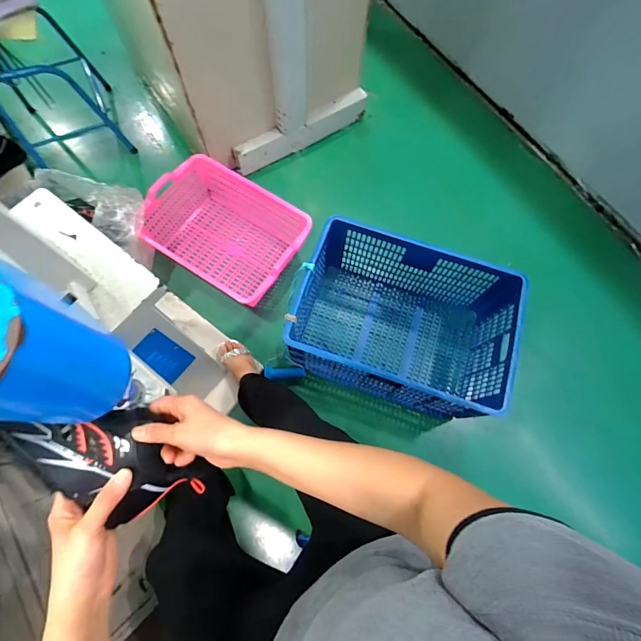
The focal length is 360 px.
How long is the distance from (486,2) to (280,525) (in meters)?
1.975

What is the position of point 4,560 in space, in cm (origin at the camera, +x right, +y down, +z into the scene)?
(-42.2, 32.0, 48.5)

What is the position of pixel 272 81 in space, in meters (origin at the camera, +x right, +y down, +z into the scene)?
(-0.153, -0.755, 1.153)

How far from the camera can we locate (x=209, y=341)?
1.149 m

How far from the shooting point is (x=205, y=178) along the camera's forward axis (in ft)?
4.182

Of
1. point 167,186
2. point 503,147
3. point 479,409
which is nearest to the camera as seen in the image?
point 479,409

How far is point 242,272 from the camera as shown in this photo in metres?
1.246

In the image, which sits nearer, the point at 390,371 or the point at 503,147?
the point at 390,371

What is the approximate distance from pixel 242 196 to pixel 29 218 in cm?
78.3

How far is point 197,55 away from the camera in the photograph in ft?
3.297

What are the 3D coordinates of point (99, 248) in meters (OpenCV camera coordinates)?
(-0.351, -0.115, 0.579)

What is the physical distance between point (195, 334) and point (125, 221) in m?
0.387

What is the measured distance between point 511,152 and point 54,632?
161.2cm

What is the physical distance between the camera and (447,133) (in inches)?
59.09

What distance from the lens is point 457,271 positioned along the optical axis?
3.490 ft

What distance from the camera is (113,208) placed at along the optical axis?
3.511 ft

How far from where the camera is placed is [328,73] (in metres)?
1.249

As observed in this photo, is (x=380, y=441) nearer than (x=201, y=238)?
Yes

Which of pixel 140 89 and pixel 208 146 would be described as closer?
pixel 208 146

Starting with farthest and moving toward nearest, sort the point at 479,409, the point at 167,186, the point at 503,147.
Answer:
the point at 503,147, the point at 167,186, the point at 479,409

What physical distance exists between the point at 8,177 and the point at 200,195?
621 mm

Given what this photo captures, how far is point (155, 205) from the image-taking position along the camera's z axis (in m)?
1.172

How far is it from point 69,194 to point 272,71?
2.594 feet
